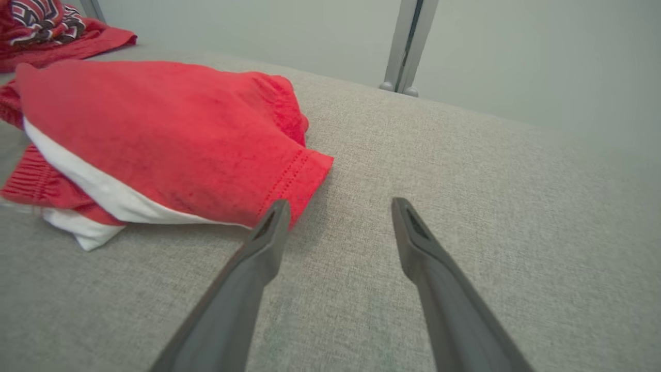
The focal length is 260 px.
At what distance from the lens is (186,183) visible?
13.5 centimetres

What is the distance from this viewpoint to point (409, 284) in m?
0.150

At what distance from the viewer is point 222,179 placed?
135 mm

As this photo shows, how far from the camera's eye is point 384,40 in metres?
0.637

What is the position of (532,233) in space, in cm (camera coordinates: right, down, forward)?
(14.9, 3.6, 18.6)

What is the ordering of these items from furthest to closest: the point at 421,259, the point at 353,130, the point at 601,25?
the point at 601,25 > the point at 353,130 > the point at 421,259

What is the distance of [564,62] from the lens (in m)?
0.542

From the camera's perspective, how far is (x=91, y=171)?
0.447 feet

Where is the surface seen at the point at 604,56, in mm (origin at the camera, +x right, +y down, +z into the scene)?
(582, -275, 507)

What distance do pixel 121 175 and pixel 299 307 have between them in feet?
0.398

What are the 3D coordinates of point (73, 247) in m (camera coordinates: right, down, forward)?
(-0.156, 0.038, 0.148)

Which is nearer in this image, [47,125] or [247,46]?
[47,125]

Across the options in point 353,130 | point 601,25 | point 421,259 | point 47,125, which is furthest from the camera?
point 601,25

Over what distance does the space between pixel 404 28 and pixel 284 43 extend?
32.8cm

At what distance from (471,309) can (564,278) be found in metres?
0.161

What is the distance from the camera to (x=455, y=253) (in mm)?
167

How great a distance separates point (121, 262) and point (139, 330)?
4.3 centimetres

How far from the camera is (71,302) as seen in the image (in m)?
0.130

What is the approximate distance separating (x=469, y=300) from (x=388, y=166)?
165 millimetres

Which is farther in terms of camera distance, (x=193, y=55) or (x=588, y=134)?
(x=588, y=134)

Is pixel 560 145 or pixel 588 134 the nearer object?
pixel 560 145

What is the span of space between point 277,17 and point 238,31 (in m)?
0.137

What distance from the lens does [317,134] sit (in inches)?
9.62
